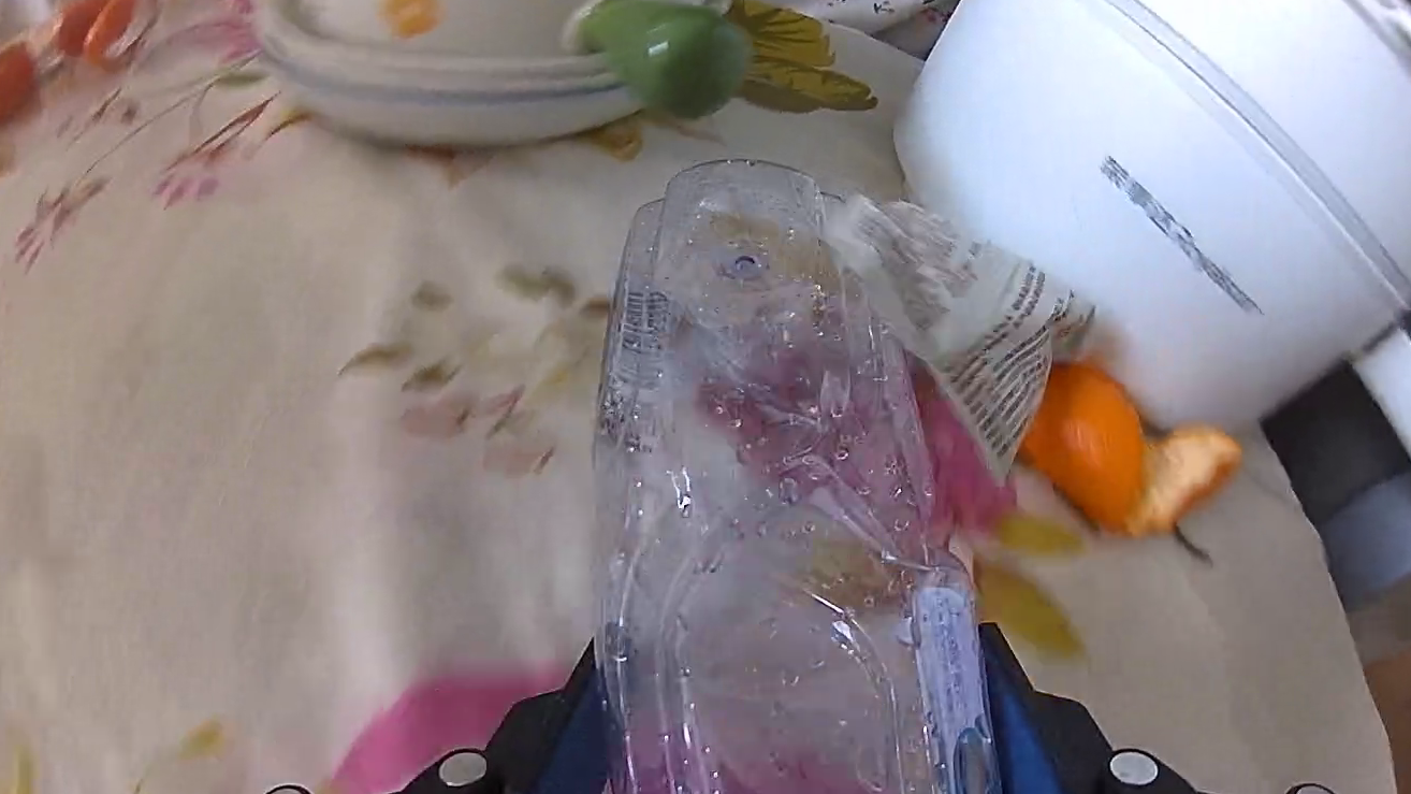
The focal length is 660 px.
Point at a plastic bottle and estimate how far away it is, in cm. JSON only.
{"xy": [803, 770], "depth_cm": 8.1}
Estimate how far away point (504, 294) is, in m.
0.152
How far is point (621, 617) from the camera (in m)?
0.092
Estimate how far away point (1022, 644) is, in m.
0.162
